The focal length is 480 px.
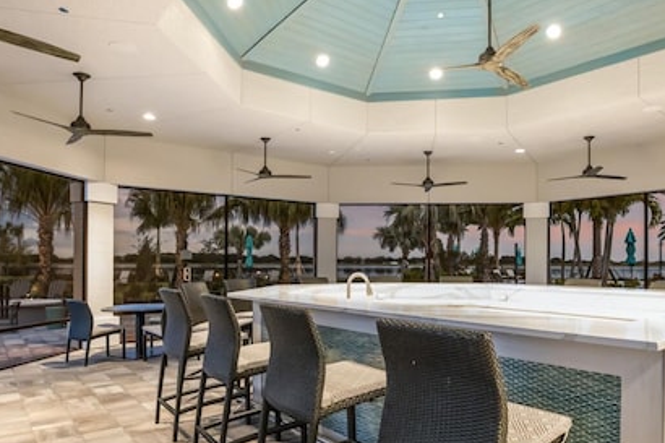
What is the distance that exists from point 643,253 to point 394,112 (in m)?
4.95

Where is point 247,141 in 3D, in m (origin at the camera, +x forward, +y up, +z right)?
(7.66, 1.21, -1.30)

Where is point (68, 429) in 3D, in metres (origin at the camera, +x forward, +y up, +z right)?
(3.66, -1.59, -2.01)

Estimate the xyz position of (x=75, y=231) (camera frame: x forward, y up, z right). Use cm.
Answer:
(725, -17, -374)

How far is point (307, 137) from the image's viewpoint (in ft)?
23.7

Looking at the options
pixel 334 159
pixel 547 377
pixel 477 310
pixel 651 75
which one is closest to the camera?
pixel 547 377

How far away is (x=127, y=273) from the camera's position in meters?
7.77

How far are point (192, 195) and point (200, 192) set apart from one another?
0.64 ft

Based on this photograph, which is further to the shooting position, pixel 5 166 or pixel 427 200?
pixel 427 200

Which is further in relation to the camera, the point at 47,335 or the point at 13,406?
the point at 47,335

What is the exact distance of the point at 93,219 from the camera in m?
7.21

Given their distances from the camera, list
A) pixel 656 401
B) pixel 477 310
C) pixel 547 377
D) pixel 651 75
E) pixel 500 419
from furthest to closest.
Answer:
pixel 651 75 > pixel 477 310 > pixel 547 377 > pixel 656 401 > pixel 500 419

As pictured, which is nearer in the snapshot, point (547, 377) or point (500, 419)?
point (500, 419)

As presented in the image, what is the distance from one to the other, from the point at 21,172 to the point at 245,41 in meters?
3.39

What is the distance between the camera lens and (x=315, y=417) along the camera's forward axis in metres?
2.00

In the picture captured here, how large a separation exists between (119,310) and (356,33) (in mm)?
4433

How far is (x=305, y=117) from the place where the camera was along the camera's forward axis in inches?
252

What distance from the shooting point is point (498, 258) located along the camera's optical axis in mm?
9386

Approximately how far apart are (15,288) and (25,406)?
2819 mm

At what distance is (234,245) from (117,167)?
89.4 inches

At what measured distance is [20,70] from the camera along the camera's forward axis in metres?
5.05

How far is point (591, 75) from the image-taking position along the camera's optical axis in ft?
18.7

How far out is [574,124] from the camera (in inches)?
249
